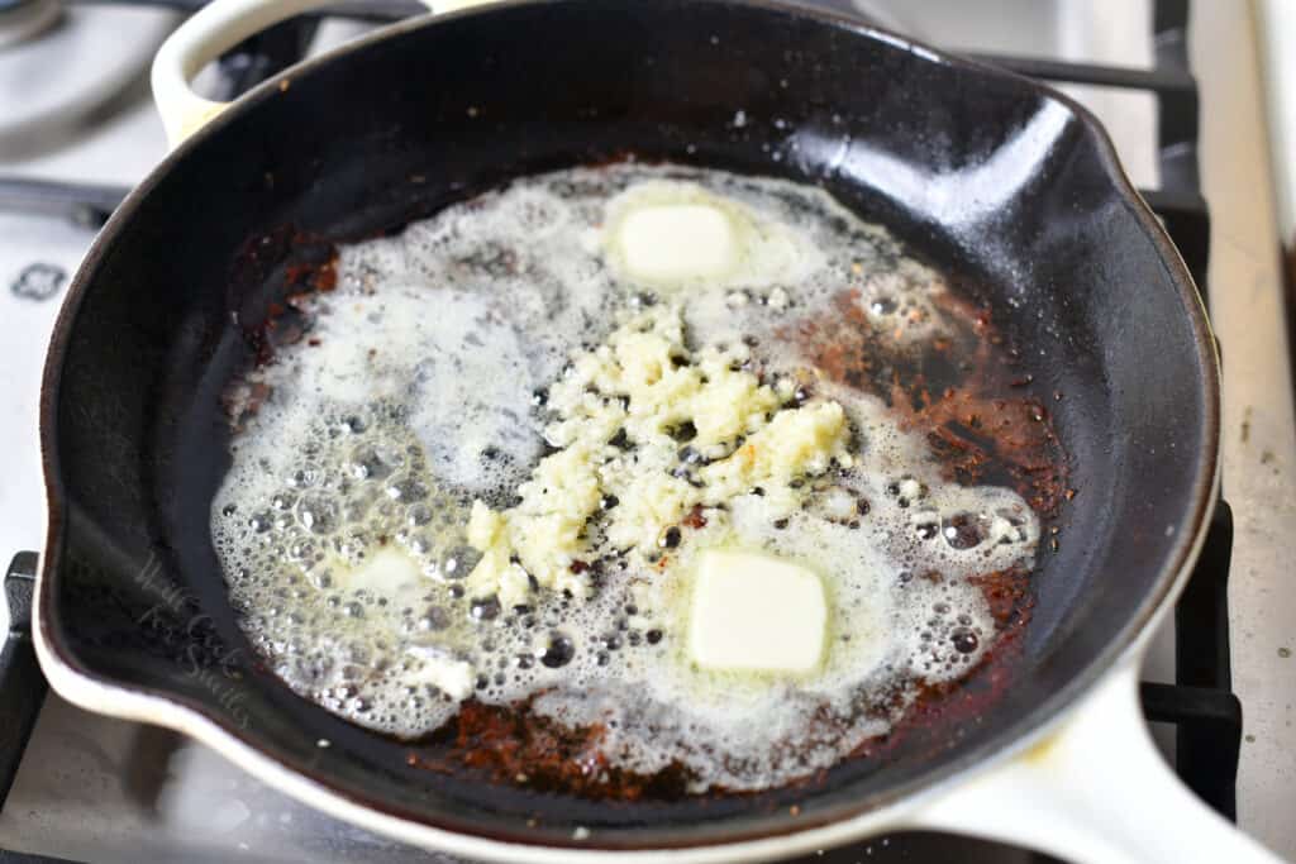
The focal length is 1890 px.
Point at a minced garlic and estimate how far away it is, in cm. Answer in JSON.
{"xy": [647, 456], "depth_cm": 44.7}
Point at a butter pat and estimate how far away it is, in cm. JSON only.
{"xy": [756, 614], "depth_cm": 41.8}
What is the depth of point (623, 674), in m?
0.413
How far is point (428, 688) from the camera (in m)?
0.412
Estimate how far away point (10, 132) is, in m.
0.508
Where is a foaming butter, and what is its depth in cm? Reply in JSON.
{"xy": [613, 482], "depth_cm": 44.2}
